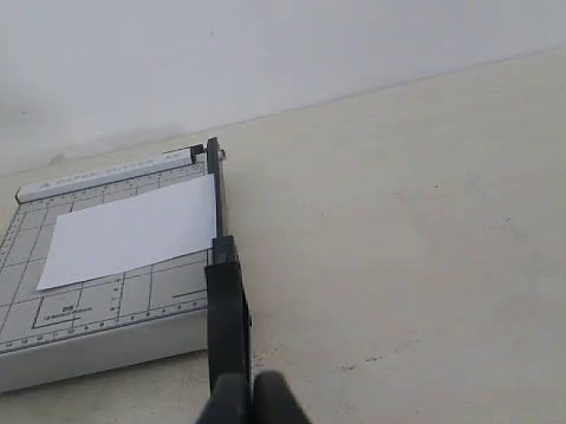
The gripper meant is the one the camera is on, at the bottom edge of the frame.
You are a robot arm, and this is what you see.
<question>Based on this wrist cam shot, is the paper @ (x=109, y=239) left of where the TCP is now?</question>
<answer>yes</answer>
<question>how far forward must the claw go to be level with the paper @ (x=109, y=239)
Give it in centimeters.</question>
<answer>32.3 centimeters from the fingertips.</answer>
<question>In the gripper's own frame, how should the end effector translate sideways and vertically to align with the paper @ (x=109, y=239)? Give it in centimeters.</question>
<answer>Move the gripper 10.6 centimeters to the left and 7.0 centimeters down.</answer>
